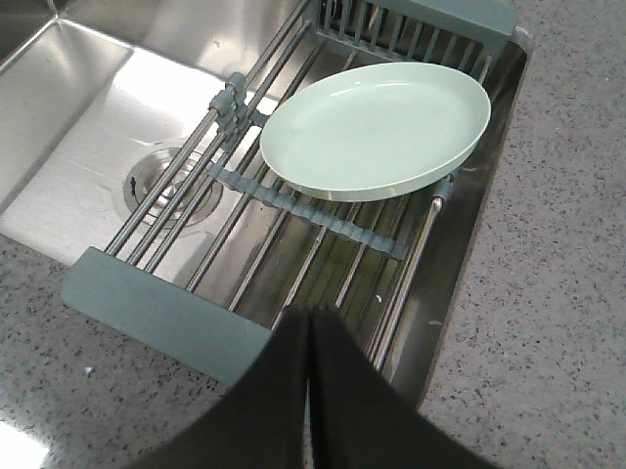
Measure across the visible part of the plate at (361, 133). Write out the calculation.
Actual size ≈ 17.8 cm
Edges: (261, 148), (489, 116)
Size in the image = √((489 − 261)² + (148 − 116)²) = 230 px
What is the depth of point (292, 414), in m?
0.071
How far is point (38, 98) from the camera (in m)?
0.588
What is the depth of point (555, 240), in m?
0.318
